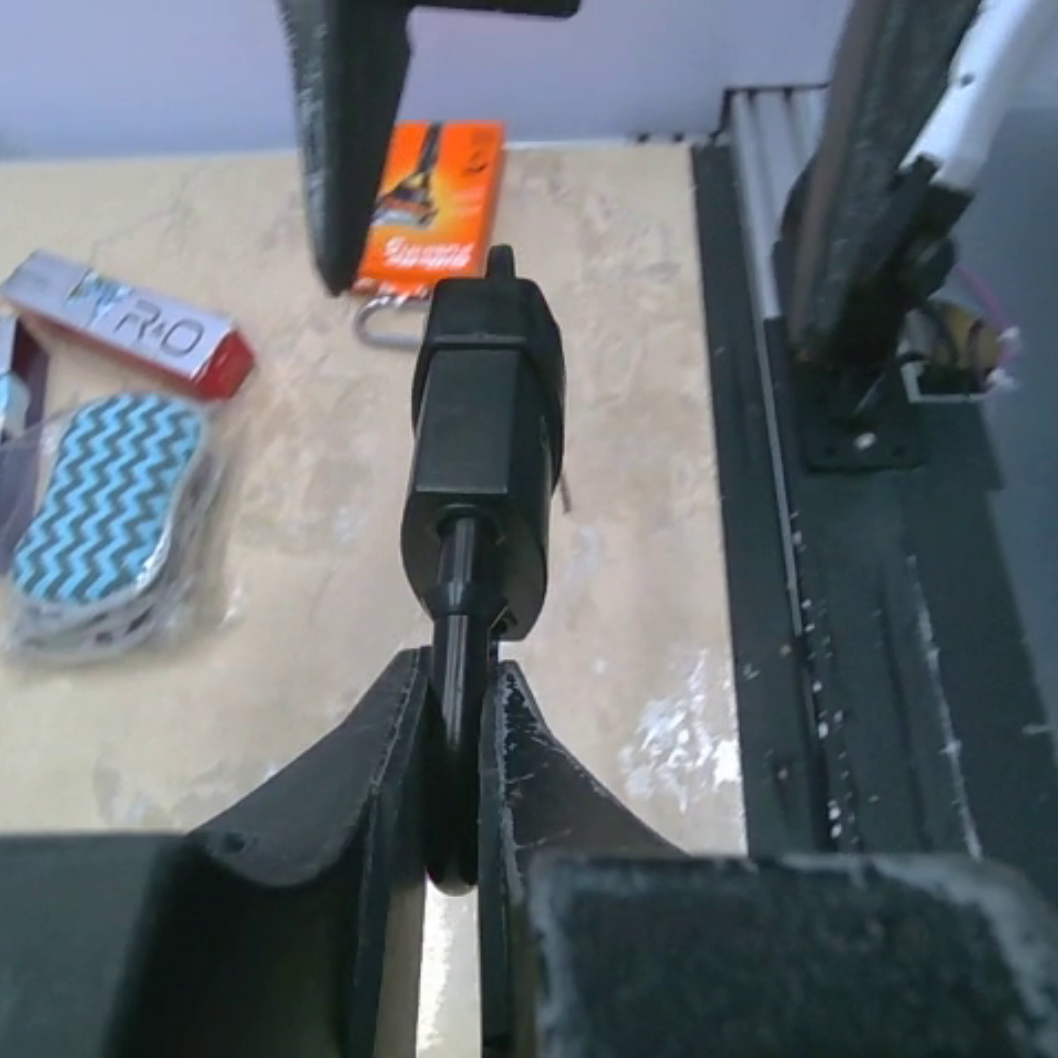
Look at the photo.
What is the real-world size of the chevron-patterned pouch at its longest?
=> 15.9 centimeters
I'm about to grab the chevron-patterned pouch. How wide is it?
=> 8.7 centimeters
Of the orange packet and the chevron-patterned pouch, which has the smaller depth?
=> the chevron-patterned pouch
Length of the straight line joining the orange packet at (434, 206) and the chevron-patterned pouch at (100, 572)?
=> 36.6 centimeters
